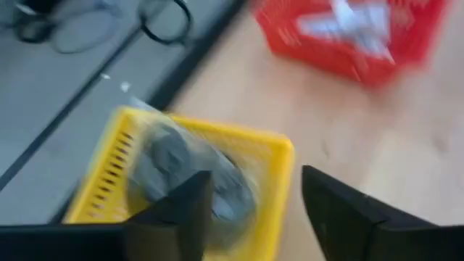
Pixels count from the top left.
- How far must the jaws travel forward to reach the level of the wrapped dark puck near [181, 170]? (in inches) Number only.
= 2.7
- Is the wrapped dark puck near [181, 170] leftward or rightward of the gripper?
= left
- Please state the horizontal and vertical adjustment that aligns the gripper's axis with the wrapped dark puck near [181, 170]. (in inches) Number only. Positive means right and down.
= [-2.0, 1.4]
